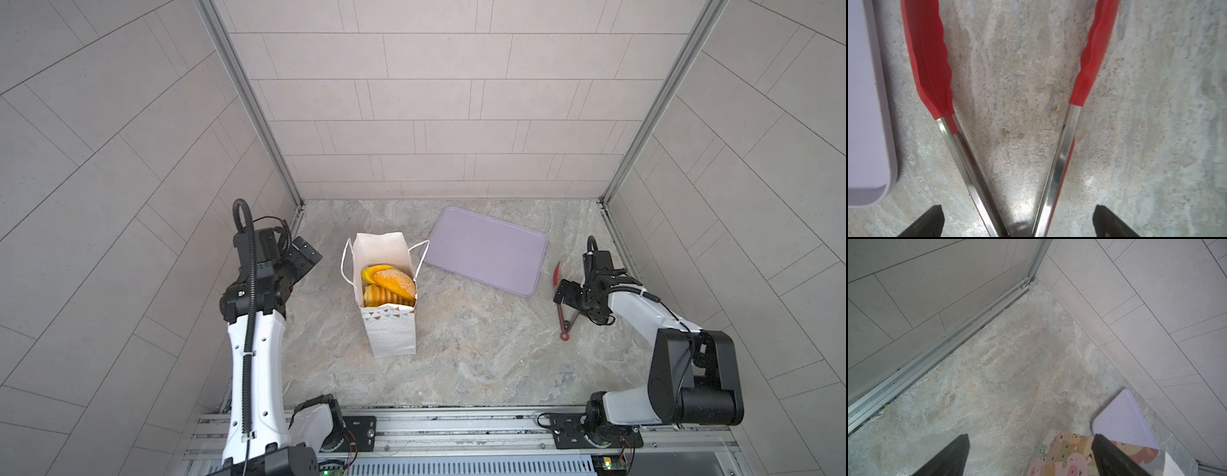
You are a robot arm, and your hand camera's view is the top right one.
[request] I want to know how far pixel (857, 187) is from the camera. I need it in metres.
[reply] 0.12 m
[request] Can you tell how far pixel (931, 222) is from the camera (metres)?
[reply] 0.07 m
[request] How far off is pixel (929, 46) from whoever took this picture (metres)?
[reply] 0.10 m
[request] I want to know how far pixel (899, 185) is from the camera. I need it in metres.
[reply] 0.13 m
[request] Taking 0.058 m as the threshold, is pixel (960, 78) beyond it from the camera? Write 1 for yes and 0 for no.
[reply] 1
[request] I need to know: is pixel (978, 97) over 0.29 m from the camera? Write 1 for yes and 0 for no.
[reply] 0
